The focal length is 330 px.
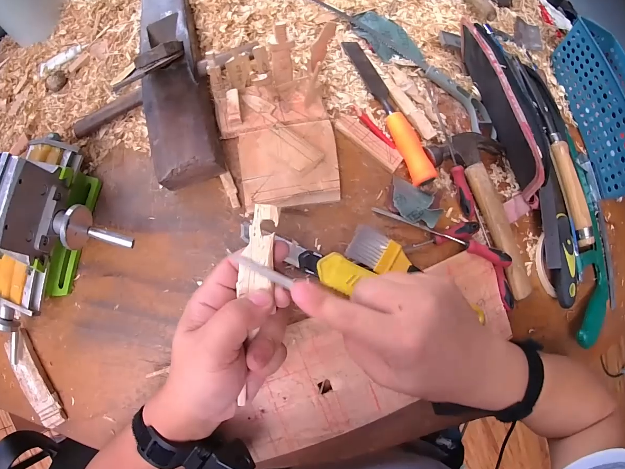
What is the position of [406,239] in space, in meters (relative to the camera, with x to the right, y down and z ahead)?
(0.092, 0.004, 0.308)

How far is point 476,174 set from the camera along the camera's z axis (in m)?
0.309

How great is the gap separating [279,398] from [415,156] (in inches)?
10.23

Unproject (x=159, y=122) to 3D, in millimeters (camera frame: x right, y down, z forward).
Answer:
(-142, -106, 269)

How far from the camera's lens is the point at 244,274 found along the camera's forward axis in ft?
0.704

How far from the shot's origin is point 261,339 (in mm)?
206

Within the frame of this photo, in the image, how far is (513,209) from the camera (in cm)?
31.2

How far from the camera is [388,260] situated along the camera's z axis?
287 millimetres

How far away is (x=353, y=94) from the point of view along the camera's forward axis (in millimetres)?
335

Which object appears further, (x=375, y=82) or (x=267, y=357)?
(x=375, y=82)

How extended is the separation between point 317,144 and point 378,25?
0.200 m

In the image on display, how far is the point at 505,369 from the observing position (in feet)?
0.627

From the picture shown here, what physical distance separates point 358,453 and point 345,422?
51mm

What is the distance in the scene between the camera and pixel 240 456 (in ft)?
0.659

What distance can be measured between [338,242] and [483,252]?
0.146 metres

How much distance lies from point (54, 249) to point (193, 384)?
0.222 m

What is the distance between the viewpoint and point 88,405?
25.2 cm

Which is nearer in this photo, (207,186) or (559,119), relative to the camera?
(207,186)

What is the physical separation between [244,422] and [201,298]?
0.135 m

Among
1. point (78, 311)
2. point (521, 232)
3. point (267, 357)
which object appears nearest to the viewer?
point (267, 357)

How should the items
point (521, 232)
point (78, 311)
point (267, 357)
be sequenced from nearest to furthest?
point (267, 357) → point (78, 311) → point (521, 232)

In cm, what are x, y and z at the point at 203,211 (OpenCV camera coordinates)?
(-10.4, -2.3, 30.1)
